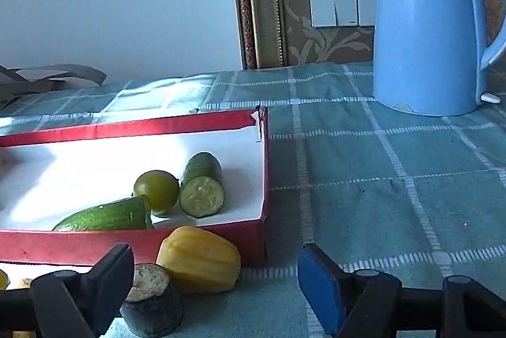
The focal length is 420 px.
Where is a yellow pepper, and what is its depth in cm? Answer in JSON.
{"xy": [199, 260], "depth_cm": 23.3}
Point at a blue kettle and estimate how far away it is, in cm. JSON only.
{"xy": [431, 51], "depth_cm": 43.2}
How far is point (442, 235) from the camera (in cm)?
26.3
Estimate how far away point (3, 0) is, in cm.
84.4
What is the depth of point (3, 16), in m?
0.859
